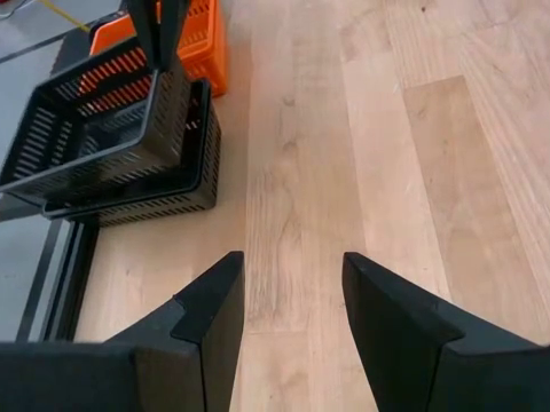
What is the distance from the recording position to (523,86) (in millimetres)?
290

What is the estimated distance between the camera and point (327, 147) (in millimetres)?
322

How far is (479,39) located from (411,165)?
5.35 inches

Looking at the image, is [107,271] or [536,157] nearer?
[536,157]

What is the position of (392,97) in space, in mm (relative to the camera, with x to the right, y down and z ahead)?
(100, -93, 324)

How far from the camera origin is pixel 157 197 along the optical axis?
0.943 ft

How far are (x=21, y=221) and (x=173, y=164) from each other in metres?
1.85

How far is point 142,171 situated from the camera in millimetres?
262

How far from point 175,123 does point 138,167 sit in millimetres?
41

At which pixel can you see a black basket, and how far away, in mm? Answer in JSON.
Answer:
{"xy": [136, 188], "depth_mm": 286}

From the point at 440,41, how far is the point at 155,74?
25.1 centimetres

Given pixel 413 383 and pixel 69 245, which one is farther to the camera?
pixel 69 245

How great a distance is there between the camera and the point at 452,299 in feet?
0.78

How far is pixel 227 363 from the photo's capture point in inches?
3.22

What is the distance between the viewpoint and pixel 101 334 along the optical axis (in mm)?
306

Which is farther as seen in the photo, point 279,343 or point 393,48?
point 393,48

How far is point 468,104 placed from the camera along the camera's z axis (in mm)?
297

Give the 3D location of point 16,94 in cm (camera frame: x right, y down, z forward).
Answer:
(-169.6, -73.3, 234.3)
